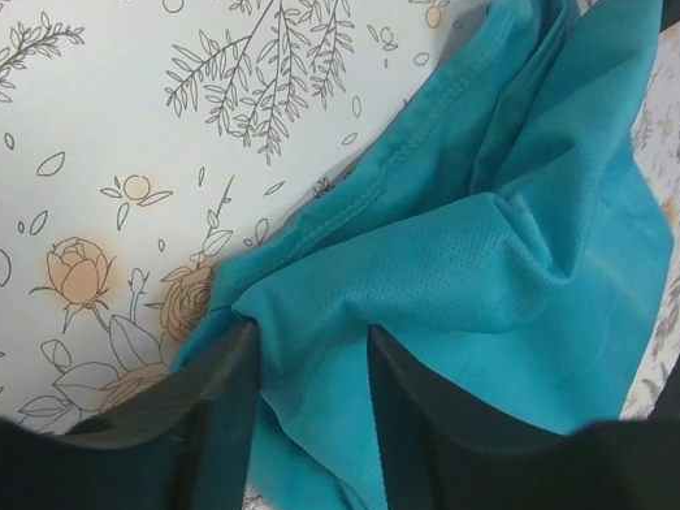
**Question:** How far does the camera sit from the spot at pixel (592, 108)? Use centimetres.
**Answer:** Approximately 17.3 cm.

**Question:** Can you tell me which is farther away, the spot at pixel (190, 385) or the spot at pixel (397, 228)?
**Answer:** The spot at pixel (397, 228).

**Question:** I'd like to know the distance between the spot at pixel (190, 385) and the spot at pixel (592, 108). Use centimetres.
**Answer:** Approximately 15.5 cm.

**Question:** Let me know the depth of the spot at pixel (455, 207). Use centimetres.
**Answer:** Approximately 16.2 cm.

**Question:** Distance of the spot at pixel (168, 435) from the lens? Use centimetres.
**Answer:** Approximately 6.7 cm.

